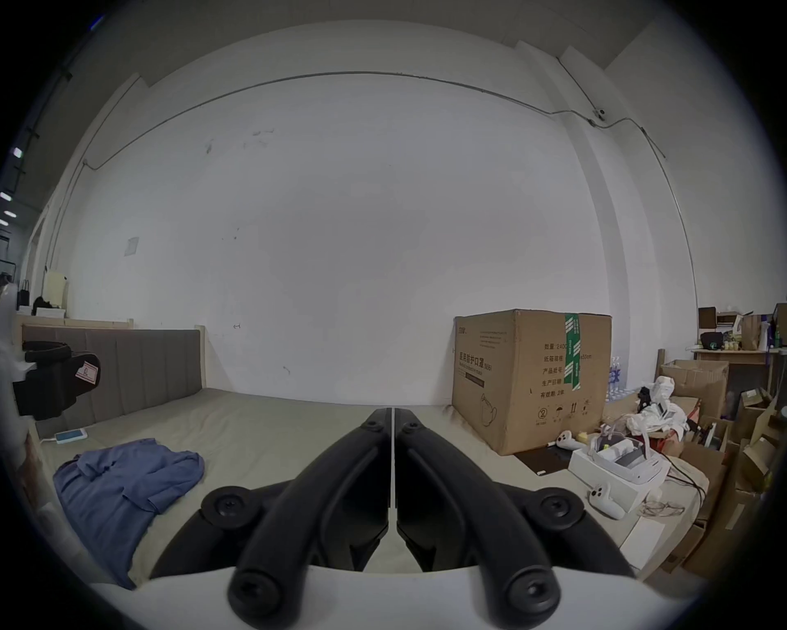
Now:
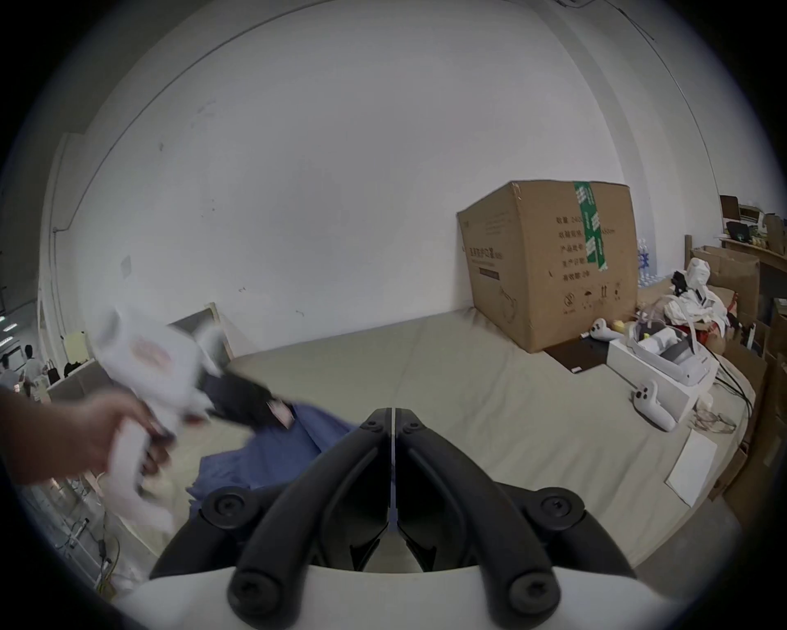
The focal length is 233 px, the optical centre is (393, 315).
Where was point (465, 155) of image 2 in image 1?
[474, 266]
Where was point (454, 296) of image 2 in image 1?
[435, 392]
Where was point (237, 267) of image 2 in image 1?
[239, 303]
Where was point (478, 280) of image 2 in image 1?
[462, 383]
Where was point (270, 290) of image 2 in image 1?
[264, 338]
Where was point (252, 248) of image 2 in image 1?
[259, 291]
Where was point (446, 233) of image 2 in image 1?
[441, 333]
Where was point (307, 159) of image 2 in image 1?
[337, 228]
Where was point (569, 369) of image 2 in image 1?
[535, 472]
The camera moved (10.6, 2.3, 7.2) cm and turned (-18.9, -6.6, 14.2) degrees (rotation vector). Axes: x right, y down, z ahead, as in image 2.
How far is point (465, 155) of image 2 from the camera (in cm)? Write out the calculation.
In image 1: (474, 266)
Lens distortion: too large to triangulate
Depth ≈ 99.3 cm
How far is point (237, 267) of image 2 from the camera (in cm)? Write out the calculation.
In image 1: (239, 303)
Lens distortion: too large to triangulate
Depth ≈ 115.1 cm
